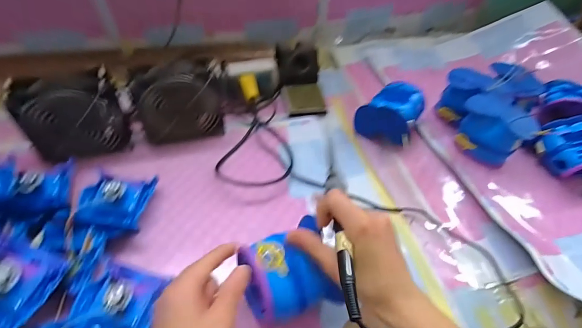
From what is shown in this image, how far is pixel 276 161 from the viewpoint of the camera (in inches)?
19.55

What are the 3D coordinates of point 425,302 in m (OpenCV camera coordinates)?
(0.115, 0.118, 0.283)

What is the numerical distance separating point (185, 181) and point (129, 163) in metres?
0.091

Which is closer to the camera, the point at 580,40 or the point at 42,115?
the point at 42,115

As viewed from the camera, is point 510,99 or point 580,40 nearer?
point 510,99

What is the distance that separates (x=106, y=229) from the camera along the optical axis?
37.0 centimetres

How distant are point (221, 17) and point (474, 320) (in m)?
0.696

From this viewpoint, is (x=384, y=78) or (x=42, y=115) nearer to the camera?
(x=42, y=115)

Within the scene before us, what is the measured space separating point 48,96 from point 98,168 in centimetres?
10.8

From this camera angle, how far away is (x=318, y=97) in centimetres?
59.0

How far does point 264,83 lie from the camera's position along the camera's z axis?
1.925 ft

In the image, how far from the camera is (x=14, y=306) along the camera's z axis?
302 millimetres

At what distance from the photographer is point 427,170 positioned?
0.512m

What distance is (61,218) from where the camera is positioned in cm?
38.6

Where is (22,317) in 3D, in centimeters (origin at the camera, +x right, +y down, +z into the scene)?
(-24.4, 14.0, 30.1)

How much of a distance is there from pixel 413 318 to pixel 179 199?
319 mm

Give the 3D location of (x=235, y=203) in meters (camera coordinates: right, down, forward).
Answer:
(-0.075, 0.053, 0.446)

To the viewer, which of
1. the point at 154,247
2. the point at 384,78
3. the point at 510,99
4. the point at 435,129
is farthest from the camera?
the point at 384,78

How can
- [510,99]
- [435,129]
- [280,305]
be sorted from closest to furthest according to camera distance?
1. [280,305]
2. [510,99]
3. [435,129]

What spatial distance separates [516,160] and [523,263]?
0.632ft

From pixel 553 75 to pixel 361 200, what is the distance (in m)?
0.572

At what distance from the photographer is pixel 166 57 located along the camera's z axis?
0.606m

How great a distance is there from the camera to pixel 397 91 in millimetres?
529
